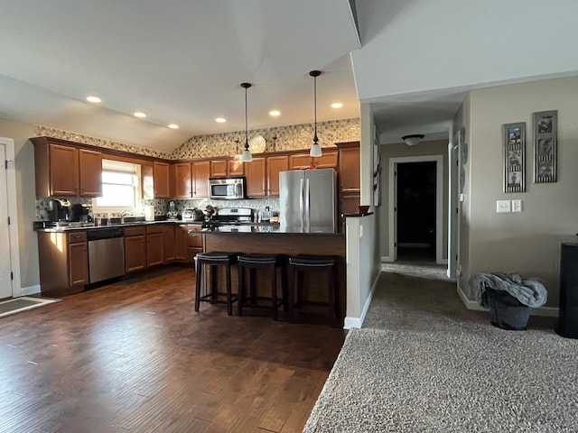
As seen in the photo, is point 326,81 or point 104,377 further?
point 326,81

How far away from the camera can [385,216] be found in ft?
21.0

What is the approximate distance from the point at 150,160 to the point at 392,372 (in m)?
5.67

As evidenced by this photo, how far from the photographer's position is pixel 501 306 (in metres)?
2.87

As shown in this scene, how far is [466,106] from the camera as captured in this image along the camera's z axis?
354cm

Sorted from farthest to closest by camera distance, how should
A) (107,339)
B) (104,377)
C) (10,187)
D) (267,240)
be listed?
(10,187), (267,240), (107,339), (104,377)

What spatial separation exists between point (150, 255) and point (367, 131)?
4285mm

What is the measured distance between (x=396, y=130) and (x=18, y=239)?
5746 mm

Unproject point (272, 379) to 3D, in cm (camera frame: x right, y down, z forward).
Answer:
(-12, 113, 220)

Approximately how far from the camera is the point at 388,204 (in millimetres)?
6387

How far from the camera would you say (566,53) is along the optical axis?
2838 millimetres

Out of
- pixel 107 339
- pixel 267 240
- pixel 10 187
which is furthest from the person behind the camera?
pixel 10 187

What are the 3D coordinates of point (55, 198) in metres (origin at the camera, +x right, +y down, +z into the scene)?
(-3.52, -0.27, 4.80)

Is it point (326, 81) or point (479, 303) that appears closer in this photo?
point (479, 303)

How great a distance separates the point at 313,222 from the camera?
16.8ft

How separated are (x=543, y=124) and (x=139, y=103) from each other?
4.81 m

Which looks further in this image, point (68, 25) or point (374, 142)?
point (374, 142)

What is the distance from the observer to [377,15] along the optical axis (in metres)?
2.78

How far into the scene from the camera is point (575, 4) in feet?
8.13

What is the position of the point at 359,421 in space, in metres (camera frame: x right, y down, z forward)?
(0.38, 1.10, 1.71)

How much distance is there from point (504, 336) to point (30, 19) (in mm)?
4557

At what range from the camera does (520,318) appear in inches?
111

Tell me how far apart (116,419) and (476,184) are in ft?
12.1
